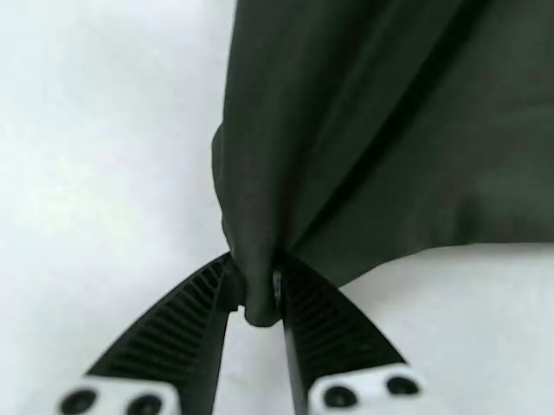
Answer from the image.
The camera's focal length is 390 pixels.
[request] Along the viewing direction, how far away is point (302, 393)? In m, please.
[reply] 0.078
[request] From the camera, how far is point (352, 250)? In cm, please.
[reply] 15.1
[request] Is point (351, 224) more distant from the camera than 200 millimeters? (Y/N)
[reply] N.
